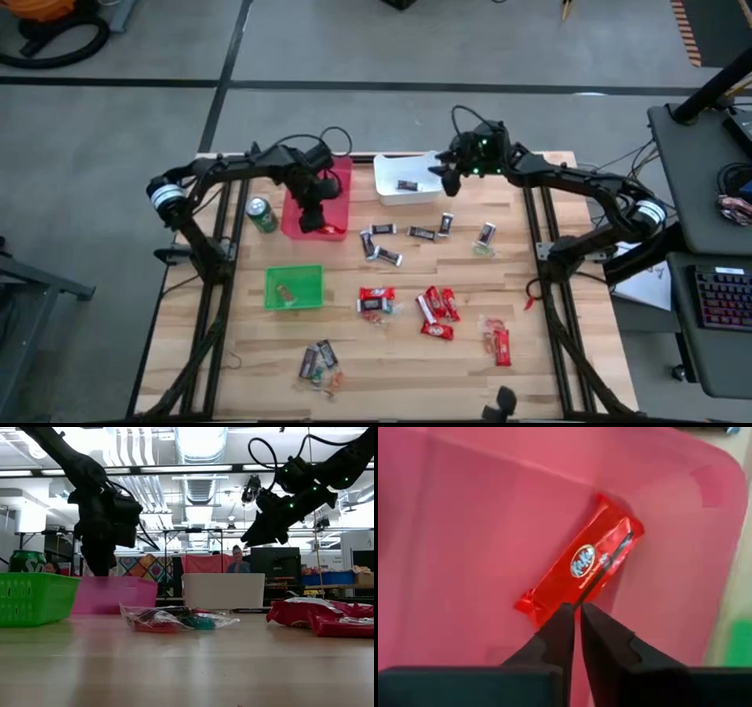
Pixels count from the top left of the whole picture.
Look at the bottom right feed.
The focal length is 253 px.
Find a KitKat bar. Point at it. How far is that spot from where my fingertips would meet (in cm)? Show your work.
Where the fingertips would meet: pixel (578, 613), depth ≈ 11.0 cm
KitKat bar: pixel (581, 563), depth ≈ 14.6 cm
Ahead = object depth - fingertip depth = 14.6 - 11.0 = 3.6 cm
Right of the fingertips ≈ 0.5 cm
Down from the fingertips ≈ -2.2 cm
Straight-line distance = √(ahead² + right² + down²) = √(3.6² + 0.5² + (-2.2)²) = 4.2 cm
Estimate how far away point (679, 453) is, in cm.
16.7
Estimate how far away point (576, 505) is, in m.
0.152
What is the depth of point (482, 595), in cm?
14.6
